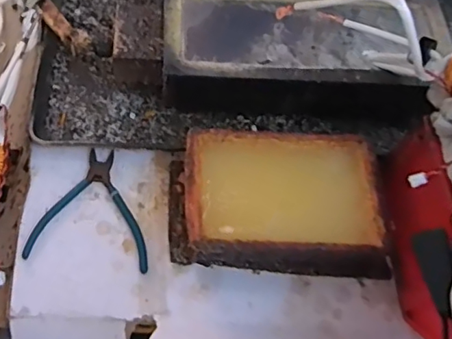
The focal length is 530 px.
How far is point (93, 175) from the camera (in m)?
0.571
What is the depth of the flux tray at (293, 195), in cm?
55.8
